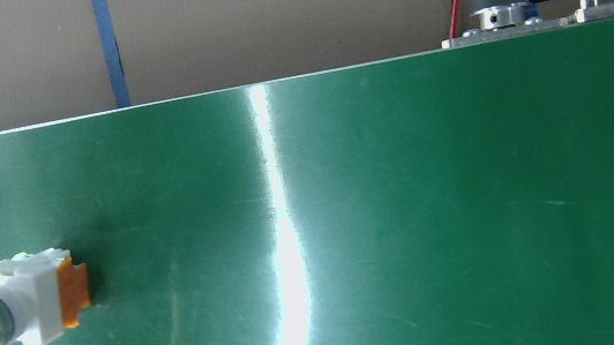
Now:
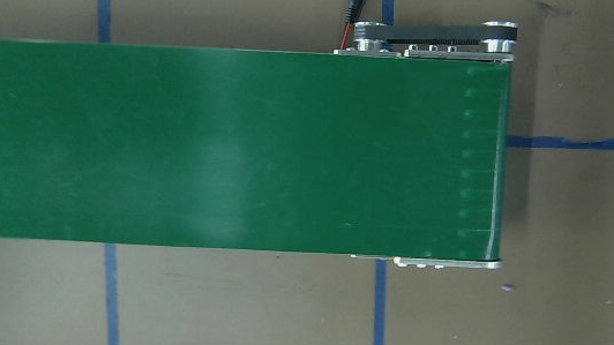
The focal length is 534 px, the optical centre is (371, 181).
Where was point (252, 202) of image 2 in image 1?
[357, 318]
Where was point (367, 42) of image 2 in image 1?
[496, 11]
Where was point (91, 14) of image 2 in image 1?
[99, 67]
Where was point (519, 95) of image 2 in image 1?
out of view
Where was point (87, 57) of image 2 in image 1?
[78, 139]
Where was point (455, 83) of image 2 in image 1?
out of view
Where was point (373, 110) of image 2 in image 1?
[535, 133]
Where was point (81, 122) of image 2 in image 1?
[95, 235]
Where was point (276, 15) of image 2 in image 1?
[342, 4]
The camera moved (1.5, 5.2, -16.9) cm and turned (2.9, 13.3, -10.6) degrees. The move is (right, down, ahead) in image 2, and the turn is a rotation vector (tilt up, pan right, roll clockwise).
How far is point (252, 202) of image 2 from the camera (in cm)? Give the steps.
Match in image 1: (357, 318)
Lens distortion: small
Corrected for the turn = (357, 318) rotated by (-2.9, -13.3, 10.6) degrees = (200, 336)
Shift in y = 336 - 202 = 134 px
Pixels from centre = 336 - 181 = 155 px
Depth = (focal length × move down - pixels from centre × move ahead) / shift = (534 × 5.2 - 155 × (-16.9)) / 134 = (2776.8 - (-2619.5)) / 134 = 5396.3 / 134 = 40.3 cm
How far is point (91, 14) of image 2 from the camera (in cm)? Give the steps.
Match in image 1: (99, 67)
Lens distortion: small
Corrected for the turn = (99, 67) rotated by (-2.9, -13.3, 10.6) degrees = (-47, 12)
Shift in x = -47 - 91 = -138 px
Pixels from centre = -47 - 371 = -418 px
Depth = (focal length × move right - pixels from centre × move ahead) / shift = (534 × 1.5 - (-418) × (-16.9)) / (-138) = (801 - 7064.2) / (-138) = -6263.2 / (-138) = 45.4 cm
